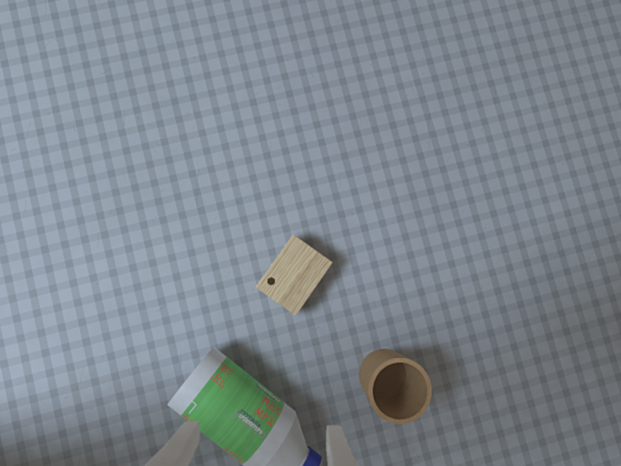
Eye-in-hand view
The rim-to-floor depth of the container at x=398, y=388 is 0.059m.
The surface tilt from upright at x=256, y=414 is 59°.
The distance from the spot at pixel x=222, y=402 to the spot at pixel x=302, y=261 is 0.141m.
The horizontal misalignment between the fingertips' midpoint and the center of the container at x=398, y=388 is 0.120m.
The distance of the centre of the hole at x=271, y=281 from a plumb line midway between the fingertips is 0.038m.
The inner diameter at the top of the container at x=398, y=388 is 0.048m.
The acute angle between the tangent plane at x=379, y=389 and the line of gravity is 90°.
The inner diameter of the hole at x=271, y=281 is 0.008m.
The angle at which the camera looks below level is 84°.
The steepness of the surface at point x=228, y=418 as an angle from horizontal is 0°.
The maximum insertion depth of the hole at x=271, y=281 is 0.011m.
